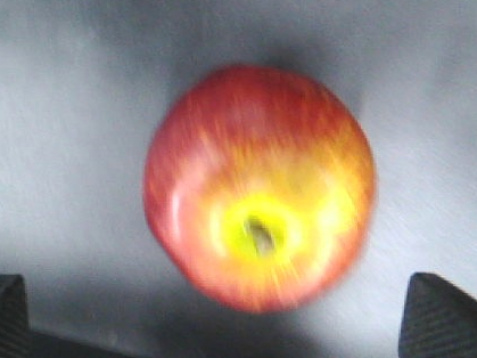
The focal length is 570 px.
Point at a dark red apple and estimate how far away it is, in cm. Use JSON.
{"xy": [261, 187], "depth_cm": 14.6}
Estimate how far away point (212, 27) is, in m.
0.216
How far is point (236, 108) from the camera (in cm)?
15.4
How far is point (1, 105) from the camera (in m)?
0.244
